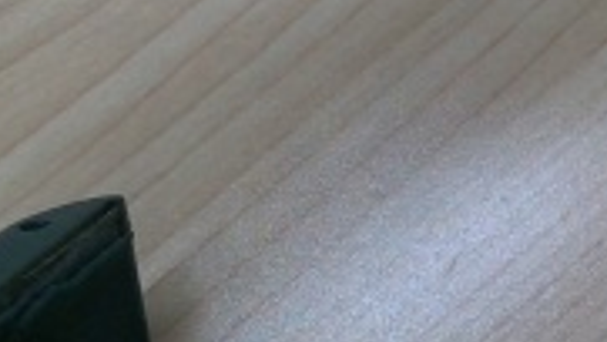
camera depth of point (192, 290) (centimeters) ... 10.3
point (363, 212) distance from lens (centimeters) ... 10.4
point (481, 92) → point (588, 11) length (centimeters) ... 2.4
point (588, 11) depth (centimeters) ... 11.4
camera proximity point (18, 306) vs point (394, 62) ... point (18, 306)
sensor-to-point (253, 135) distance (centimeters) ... 11.3
